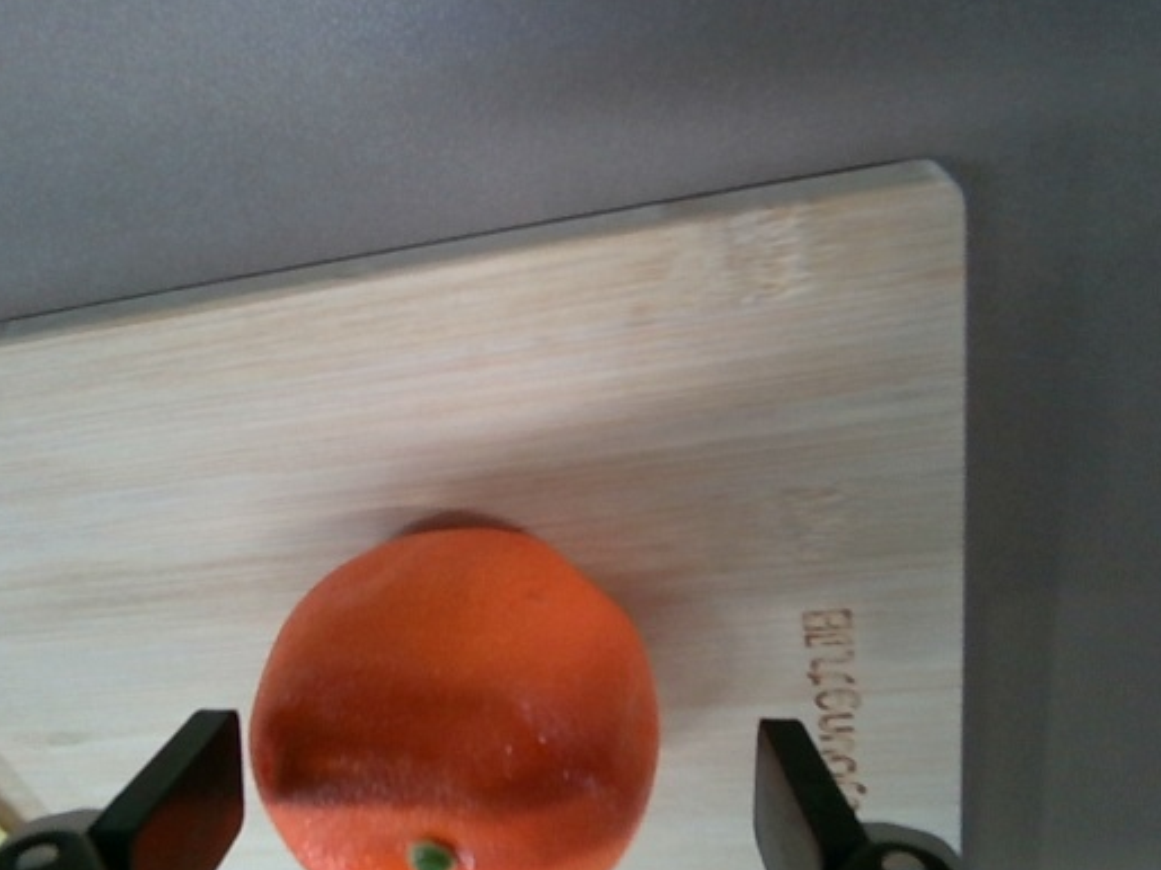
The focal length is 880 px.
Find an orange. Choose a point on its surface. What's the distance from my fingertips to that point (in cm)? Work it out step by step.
Where the fingertips would meet: at (500, 765), depth ≈ 16.4 cm
Orange: at (456, 731), depth ≈ 13.5 cm
Ahead = object depth - fingertip depth = 13.5 - 16.4 = -2.9 cm
Right of the fingertips ≈ -0.5 cm
Down from the fingertips ≈ -1.6 cm
Total distance = sqrt(ahead^2 + right^2 + down^2) = sqrt((-2.9)^2 + (-0.5)^2 + (-1.6)^2) = 3.3 cm
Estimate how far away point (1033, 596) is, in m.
0.188
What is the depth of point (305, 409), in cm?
17.1
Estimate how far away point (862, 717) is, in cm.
19.4
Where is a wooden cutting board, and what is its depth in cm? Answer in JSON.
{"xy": [729, 404], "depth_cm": 16.1}
